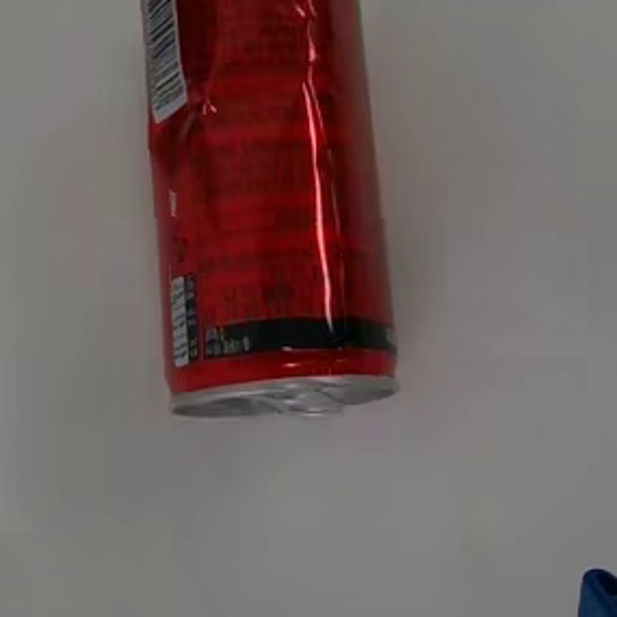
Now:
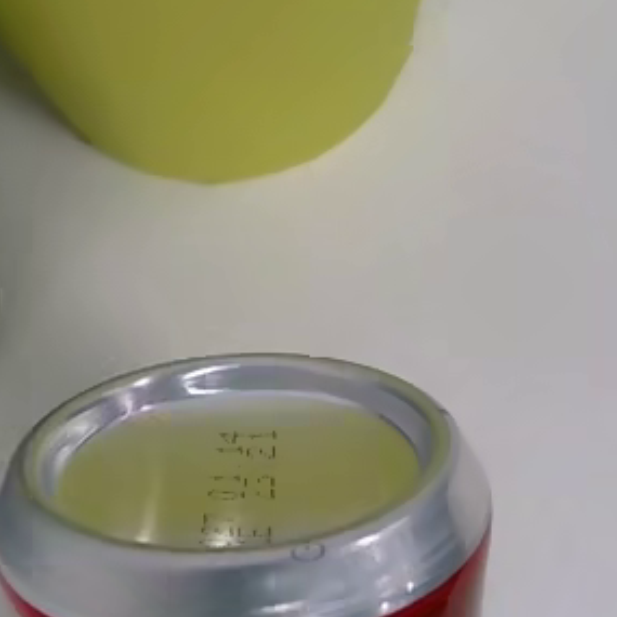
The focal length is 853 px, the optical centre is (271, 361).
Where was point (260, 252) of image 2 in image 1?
out of view
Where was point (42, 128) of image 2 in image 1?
out of view
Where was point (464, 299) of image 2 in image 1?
out of view
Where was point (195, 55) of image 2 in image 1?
out of view
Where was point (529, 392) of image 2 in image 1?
out of view
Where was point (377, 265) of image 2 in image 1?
out of view
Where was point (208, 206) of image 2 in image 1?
out of view
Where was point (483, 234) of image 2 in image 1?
out of view
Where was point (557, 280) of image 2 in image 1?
out of view
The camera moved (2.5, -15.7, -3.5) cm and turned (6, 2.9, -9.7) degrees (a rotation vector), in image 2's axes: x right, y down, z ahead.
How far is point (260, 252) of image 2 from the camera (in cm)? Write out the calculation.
Match in image 1: out of view, so can't triangulate
Estimated depth ≈ 30.8 cm
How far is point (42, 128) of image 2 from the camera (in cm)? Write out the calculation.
Match in image 1: out of view, so can't triangulate
Estimated depth ≈ 33.0 cm
